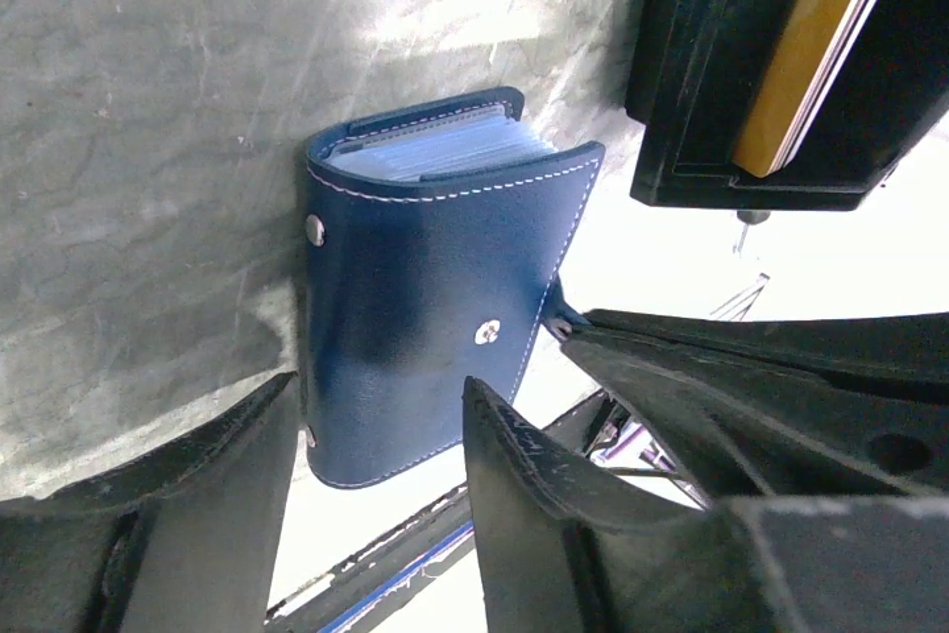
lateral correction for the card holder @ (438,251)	right
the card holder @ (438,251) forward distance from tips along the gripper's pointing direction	0.4 inches
